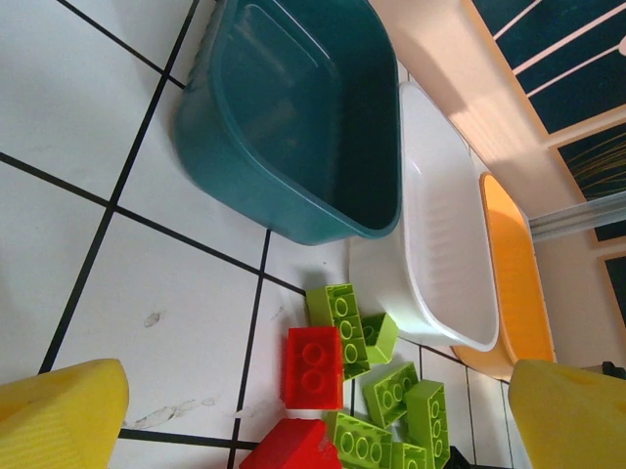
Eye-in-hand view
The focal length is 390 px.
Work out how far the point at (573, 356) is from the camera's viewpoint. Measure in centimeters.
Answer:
75
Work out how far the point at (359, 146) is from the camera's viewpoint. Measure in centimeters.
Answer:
33
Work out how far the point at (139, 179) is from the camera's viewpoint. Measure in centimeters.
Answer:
21
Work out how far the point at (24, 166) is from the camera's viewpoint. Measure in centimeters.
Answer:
17
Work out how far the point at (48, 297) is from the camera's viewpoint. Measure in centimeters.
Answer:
16
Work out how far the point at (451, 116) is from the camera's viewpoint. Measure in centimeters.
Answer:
64
